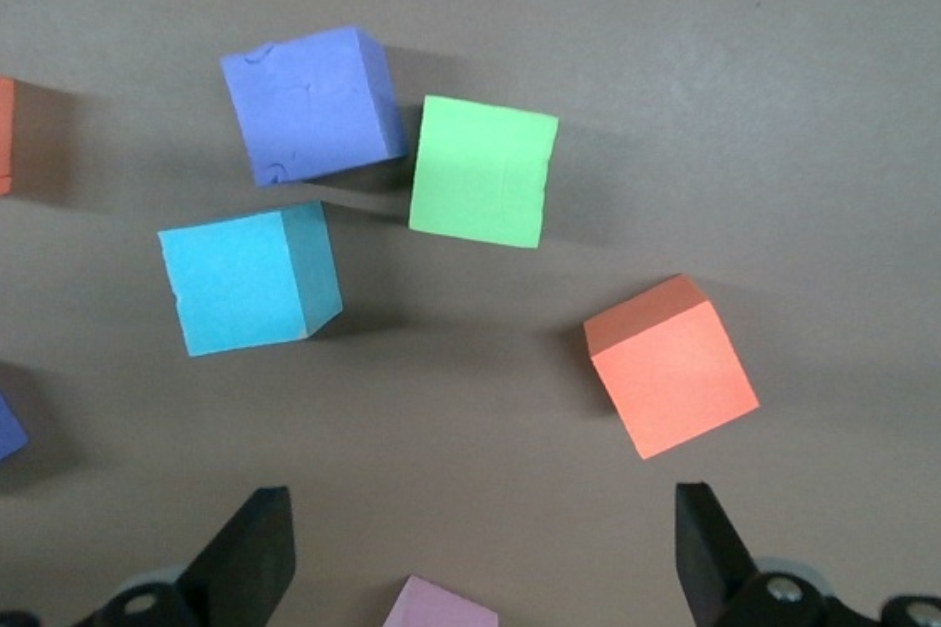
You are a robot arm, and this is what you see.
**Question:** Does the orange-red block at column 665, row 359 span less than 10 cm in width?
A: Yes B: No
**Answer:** A: Yes

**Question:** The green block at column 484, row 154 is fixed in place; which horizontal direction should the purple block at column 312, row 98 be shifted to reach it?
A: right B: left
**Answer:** A: right

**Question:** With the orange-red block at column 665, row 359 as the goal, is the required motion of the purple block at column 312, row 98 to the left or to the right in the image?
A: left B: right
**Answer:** B: right

